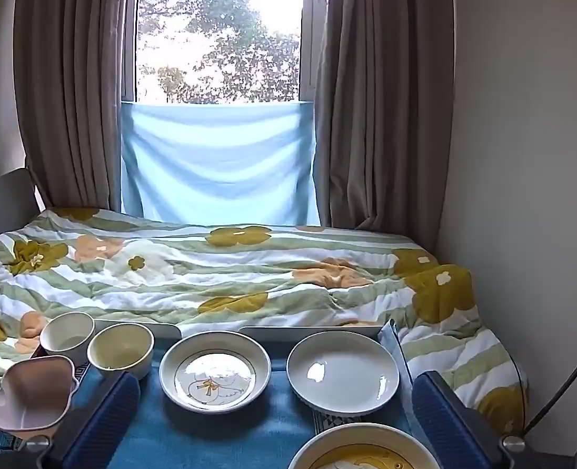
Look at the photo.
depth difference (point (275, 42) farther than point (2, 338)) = 0.77 m
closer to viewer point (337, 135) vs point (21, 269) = point (21, 269)
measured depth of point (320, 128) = 1.46 m
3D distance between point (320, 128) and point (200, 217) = 0.76 m
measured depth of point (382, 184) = 1.45 m
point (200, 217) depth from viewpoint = 1.66 m
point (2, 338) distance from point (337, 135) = 1.53 m
